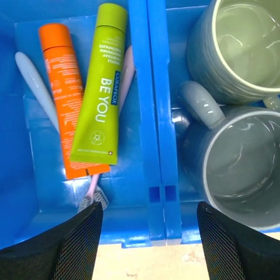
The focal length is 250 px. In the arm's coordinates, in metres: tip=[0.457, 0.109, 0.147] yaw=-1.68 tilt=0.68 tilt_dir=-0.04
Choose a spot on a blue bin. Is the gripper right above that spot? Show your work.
Blue bin: at (153, 116)
Going straight down, the gripper lands at: (151, 196)
Gap right in the picture ≈ 0.001 m
Gap up in the picture ≈ 0.051 m
Picture right, in the arm's axes = (cos(yaw), sin(yaw)) = (cos(-1.68), sin(-1.68)) = (-0.109, -0.994)
Picture up, in the arm's axes = (-sin(yaw), cos(yaw)) = (0.994, -0.109)
Move = gap right × picture right + gap up × picture up = 0.001 × (-0.109, -0.994) + 0.051 × (0.994, -0.109) = (0.051, -0.007) m
New position = tip + move = (0.457, 0.109) + (0.051, -0.007) = (0.508, 0.102) m
Distance to move = √(0.051² + (-0.007)²) = 0.051 m
Lined up (within 0.02 m)? 0.051 ≥ 0.02, so no
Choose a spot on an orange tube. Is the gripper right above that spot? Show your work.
Orange tube: at (64, 87)
Going straight down, the gripper lands at: (151, 196)
Gap right in the picture ≈ -0.084 m
Gap up in the picture ≈ 0.082 m
Picture right, in the arm's axes = (cos(yaw), sin(yaw)) = (cos(-1.68), sin(-1.68)) = (-0.109, -0.994)
Picture up, in the arm's axes = (-sin(yaw), cos(yaw)) = (0.994, -0.109)
Move = gap right × picture right + gap up × picture up = -0.084 × (-0.109, -0.994) + 0.082 × (0.994, -0.109) = (0.091, 0.075) m
New position = tip + move = (0.457, 0.109) + (0.091, 0.075) = (0.548, 0.184) m
Distance to move = √(0.091² + 0.075²) = 0.118 m
Lined up (within 0.02 m)? 0.118 ≥ 0.02, so no
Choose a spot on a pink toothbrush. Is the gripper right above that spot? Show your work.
Pink toothbrush: at (126, 66)
Going straight down, the gripper lands at: (151, 196)
Gap right in the picture ≈ -0.028 m
Gap up in the picture ≈ 0.104 m
Picture right, in the arm's axes = (cos(yaw), sin(yaw)) = (cos(-1.68), sin(-1.68)) = (-0.109, -0.994)
Picture up, in the arm's axes = (-sin(yaw), cos(yaw)) = (0.994, -0.109)
Move = gap right × picture right + gap up × picture up = -0.028 × (-0.109, -0.994) + 0.104 × (0.994, -0.109) = (0.106, 0.016) m
New position = tip + move = (0.457, 0.109) + (0.106, 0.016) = (0.563, 0.125) m
Distance to move = √(0.106² + 0.016²) = 0.107 m
Lined up (within 0.02 m)? 0.107 ≥ 0.02, so no
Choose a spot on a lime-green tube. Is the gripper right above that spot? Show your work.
Lime-green tube: at (101, 87)
Going straight down, the gripper lands at: (151, 196)
Gap right in the picture ≈ -0.049 m
Gap up in the picture ≈ 0.081 m
Picture right, in the arm's axes = (cos(yaw), sin(yaw)) = (cos(-1.68), sin(-1.68)) = (-0.109, -0.994)
Picture up, in the arm's axes = (-sin(yaw), cos(yaw)) = (0.994, -0.109)
Move = gap right × picture right + gap up × picture up = -0.049 × (-0.109, -0.994) + 0.081 × (0.994, -0.109) = (0.086, 0.040) m
New position = tip + move = (0.457, 0.109) + (0.086, 0.040) = (0.543, 0.149) m
Distance to move = √(0.086² + 0.040²) = 0.095 m
Lined up (within 0.02 m)? 0.095 ≥ 0.02, so no
